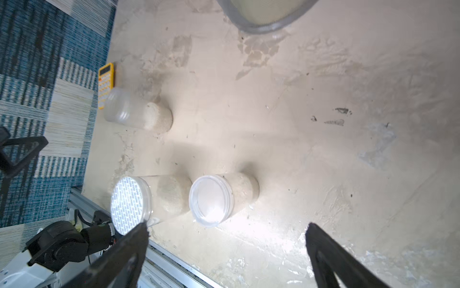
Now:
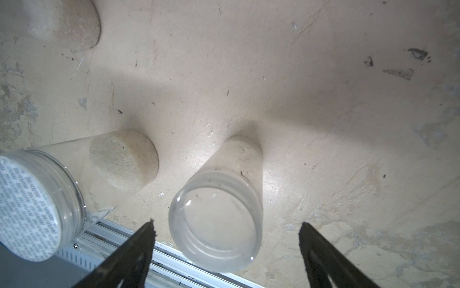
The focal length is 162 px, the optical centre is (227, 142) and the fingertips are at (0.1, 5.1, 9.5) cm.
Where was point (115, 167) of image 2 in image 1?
[169, 196]
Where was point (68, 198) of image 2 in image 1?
[148, 203]
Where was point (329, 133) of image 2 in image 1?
[301, 165]
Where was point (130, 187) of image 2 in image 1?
[175, 209]
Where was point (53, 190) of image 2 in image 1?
[144, 196]
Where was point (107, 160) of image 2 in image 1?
[165, 191]
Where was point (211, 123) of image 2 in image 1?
[226, 165]
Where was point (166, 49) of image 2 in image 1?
[202, 127]
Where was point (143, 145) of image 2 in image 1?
[186, 182]
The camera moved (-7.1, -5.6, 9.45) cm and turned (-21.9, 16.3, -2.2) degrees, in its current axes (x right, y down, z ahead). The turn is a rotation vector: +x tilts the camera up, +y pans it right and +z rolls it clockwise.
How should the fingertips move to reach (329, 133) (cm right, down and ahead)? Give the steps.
Same point in image 1: (301, 165)
Lens distortion: small
Corrected for the turn = (301, 165) rotated by (21.9, -16.3, 2.2) degrees = (251, 104)
Parallax in x = 251 − 329 = -78 px
Pixels from centre = 251 − 227 = 24 px
Depth = (focal length × move right − pixels from centre × move ahead) ÷ parallax = (162 × (-7.1) − 24 × 9.45) ÷ (-78) = (-1150.2 − 226.8) ÷ (-78) = -1377 ÷ (-78) = 17.7 cm
Right of the camera = (x − centre x) × depth ÷ focal length = (329 − 227) × 17.7 ÷ 162 = 11.1 cm
Down from the camera = (y − centre y) × depth ÷ focal length = (133 − 142) × 17.7 ÷ 162 = -1.0 cm
From the fingertips = (right, down, depth) − fingertips = (11.1, -1.0, 17.7) − (0.1, 5.1, 9.5) = (11.0, -6.1, 8.2) cm
Between the fingers? no
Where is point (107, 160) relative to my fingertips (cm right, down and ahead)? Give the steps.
Same point in image 1: (165, 191)
Lens distortion: small, but non-square pixels can throw off triangulation
Depth ≈ 16.6 cm
Right of the camera ≈ -12.4 cm
Down from the camera ≈ 1.7 cm
From the fingertips = (right, down, depth) − fingertips = (-12.4, 1.7, 16.6) − (0.1, 5.1, 9.5) = (-12.5, -3.4, 7.1) cm
Between the fingers? no
